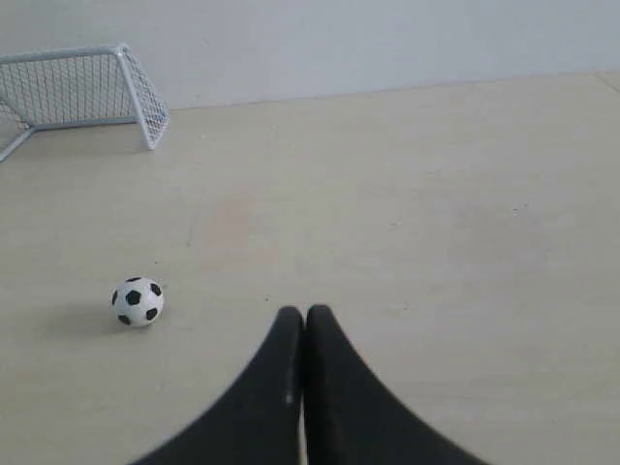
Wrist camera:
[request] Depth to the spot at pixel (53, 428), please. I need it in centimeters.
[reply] 29.8cm.
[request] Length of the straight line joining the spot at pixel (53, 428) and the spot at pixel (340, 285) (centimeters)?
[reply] 21.2cm.
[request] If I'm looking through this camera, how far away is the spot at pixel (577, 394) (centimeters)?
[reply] 28.2cm.
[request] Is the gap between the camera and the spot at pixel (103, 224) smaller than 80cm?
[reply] Yep.
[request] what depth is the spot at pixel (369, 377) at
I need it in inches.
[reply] 3.3in.
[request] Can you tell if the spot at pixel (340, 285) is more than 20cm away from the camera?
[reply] Yep.
